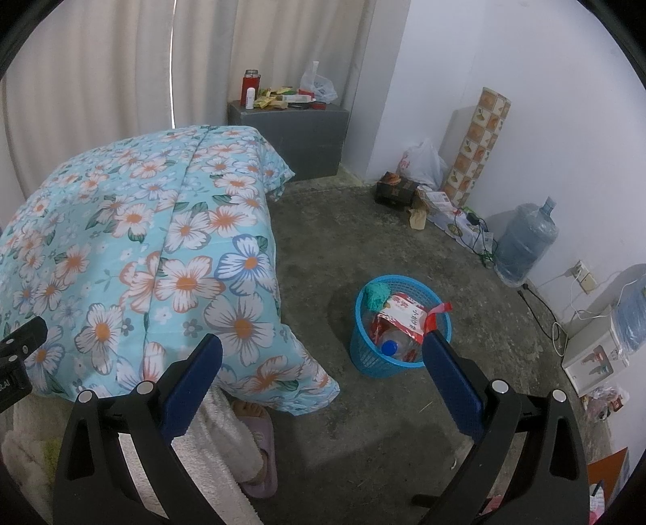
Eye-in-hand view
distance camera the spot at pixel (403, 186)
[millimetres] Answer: 1171
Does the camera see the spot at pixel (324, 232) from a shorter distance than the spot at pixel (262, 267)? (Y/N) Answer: N
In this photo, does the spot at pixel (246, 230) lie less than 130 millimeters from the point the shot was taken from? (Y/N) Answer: N
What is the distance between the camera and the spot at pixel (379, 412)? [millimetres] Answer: 592
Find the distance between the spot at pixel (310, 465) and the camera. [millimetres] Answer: 479
